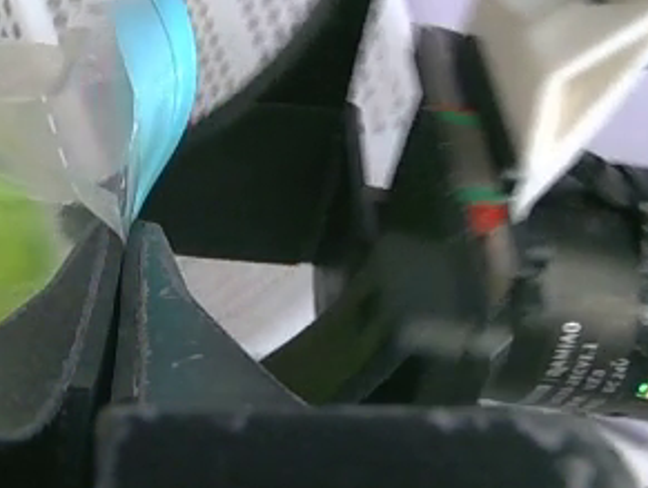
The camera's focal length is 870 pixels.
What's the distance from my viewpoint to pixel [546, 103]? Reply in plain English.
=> I'd estimate 6.5 in.
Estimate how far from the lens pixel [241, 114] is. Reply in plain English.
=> 9.2 in, roughly.
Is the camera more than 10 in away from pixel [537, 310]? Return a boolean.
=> false
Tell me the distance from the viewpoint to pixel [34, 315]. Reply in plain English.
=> It's 3.8 in away.
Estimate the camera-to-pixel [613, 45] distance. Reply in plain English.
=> Close to 6.1 in.
